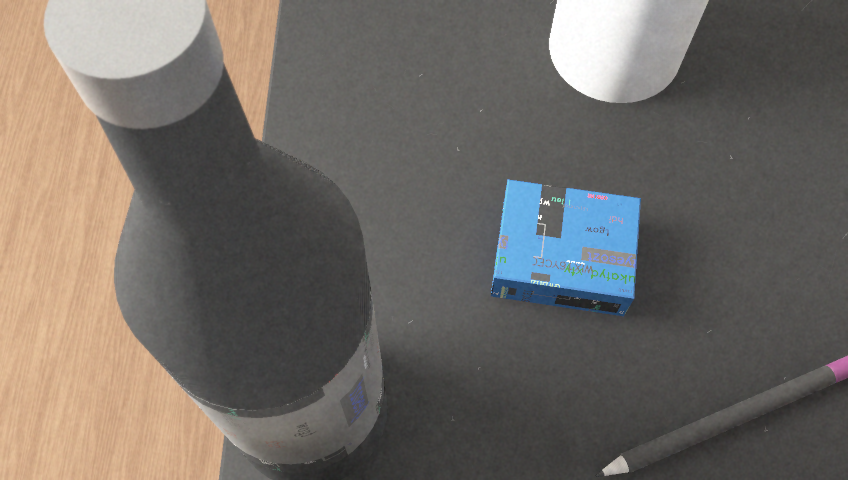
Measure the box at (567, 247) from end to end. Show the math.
Physical size ~ 6.9 cm
Opposite edges: (499, 238), (636, 257)
Apparent size = sqrt((636 - 499)**2 + (257 - 238)**2) = 138 px
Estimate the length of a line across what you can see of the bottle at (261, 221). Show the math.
Physical size ~ 7.0 cm
Opposite edges: (114, 261), (346, 198)
Apparent size = sqrt((346 - 114)**2 + (261 - 198)**2) = 240 px
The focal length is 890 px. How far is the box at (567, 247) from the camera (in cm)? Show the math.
Distance from the camera = focal length * physical size / apparent size = 890 * 6.9 / 138 = 44.5 cm
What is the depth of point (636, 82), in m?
0.498
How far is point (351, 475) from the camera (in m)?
0.428
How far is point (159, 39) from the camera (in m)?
0.165
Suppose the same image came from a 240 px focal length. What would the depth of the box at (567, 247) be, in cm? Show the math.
Distance from the camera = focal length * physical size / apparent size = 240 * 6.9 / 138 = 12.0 cm
